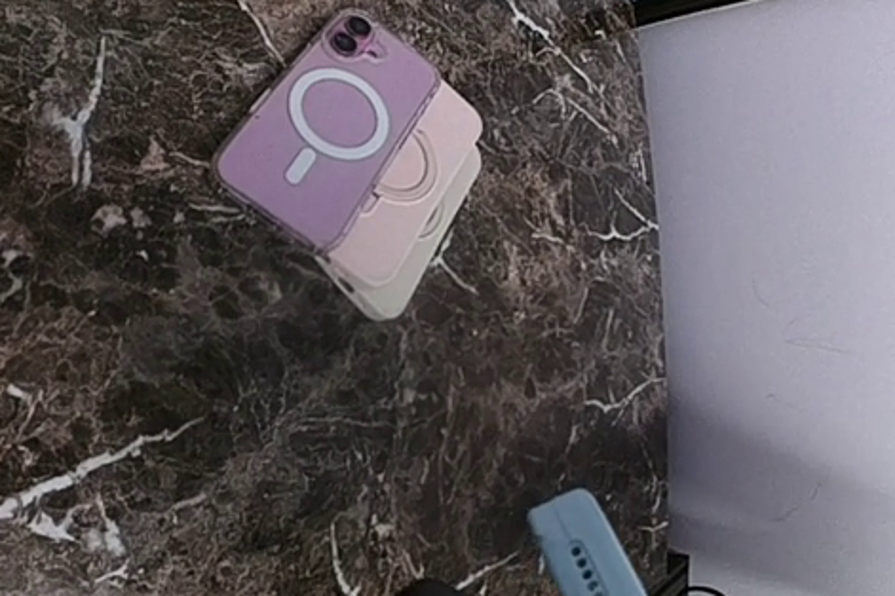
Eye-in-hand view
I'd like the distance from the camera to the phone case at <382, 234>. Depth: 332 millimetres.
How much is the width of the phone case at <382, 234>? Around 35 millimetres across.
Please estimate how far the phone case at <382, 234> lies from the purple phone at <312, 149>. roughly 57 millimetres
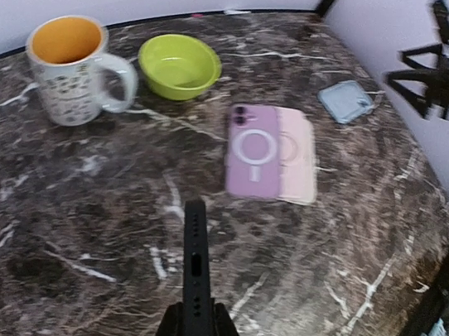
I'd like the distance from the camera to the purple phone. Depth: 374 millimetres.
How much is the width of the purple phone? Around 70 millimetres across.
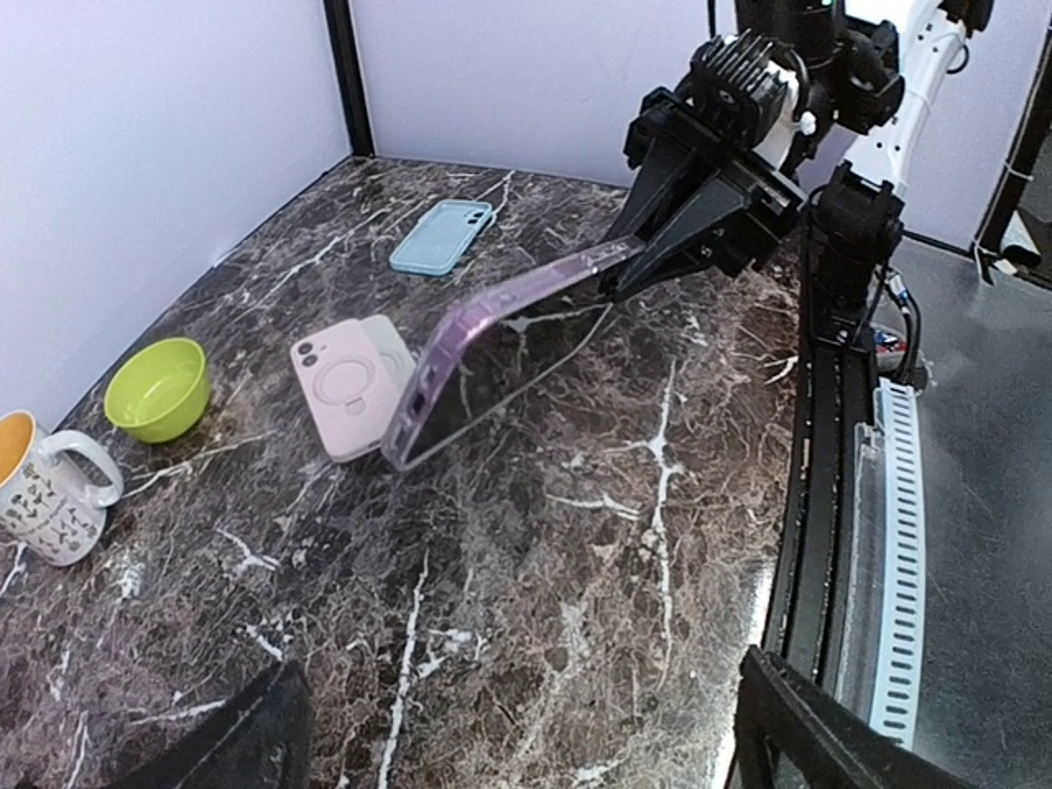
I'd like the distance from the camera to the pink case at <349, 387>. Depth: 470 millimetres.
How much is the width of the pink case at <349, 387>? Around 74 millimetres across.
